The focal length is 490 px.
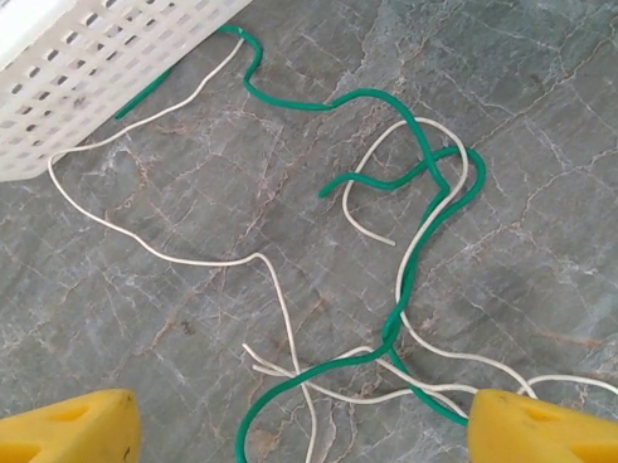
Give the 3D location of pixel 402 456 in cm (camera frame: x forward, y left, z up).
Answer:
(19.4, -3.7, -8.8)

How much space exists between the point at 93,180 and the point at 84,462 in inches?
8.59

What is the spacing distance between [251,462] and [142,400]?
6.2cm

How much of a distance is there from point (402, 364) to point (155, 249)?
0.13m

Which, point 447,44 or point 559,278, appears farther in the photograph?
point 447,44

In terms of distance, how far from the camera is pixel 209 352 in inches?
8.96

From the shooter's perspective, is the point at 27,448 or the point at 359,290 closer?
the point at 27,448

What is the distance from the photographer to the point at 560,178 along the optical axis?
18.7 cm

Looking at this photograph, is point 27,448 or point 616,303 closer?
point 27,448

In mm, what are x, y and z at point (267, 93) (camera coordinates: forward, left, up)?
(235, 20, 66)

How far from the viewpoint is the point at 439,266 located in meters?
0.20

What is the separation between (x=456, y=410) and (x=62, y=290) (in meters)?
0.21

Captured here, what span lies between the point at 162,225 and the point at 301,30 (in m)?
0.12

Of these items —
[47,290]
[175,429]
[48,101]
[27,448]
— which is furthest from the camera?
[47,290]

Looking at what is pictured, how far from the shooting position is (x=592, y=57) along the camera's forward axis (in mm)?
189

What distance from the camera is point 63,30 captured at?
0.16 m

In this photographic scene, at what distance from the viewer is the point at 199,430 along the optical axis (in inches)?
8.83

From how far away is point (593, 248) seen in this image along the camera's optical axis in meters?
0.18

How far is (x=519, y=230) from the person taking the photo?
0.623 feet

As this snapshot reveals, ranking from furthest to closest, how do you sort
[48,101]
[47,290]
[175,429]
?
[47,290], [175,429], [48,101]

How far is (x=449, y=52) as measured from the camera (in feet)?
0.68

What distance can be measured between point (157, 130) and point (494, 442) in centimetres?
22.1

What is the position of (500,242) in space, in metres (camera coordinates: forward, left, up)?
(0.192, -0.074, -0.004)
